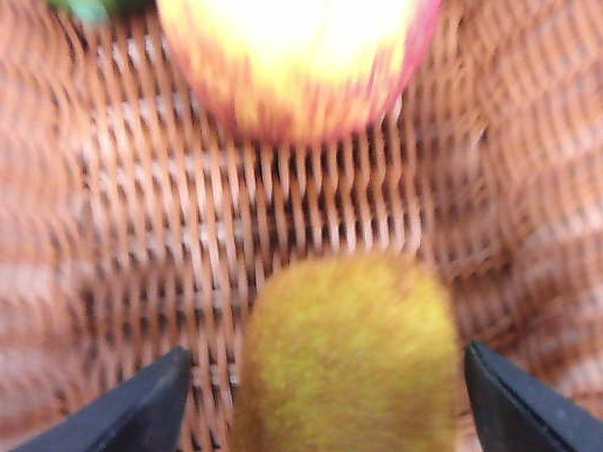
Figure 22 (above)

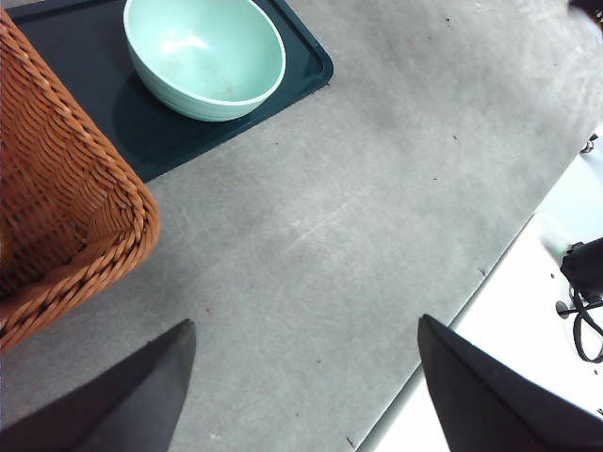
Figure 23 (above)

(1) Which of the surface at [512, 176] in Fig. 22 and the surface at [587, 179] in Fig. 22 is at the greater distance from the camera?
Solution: surface at [512, 176] in Fig. 22
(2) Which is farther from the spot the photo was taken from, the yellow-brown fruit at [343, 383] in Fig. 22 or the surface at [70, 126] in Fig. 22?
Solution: surface at [70, 126] in Fig. 22
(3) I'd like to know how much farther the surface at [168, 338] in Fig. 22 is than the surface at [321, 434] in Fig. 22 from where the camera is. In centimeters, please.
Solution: 5.2
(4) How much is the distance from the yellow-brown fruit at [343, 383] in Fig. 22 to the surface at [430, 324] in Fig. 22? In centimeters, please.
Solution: 2.5
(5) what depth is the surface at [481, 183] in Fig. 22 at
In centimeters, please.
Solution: 17.4
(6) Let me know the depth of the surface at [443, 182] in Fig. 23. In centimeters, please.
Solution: 46.0
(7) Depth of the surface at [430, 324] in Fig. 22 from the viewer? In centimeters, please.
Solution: 12.0
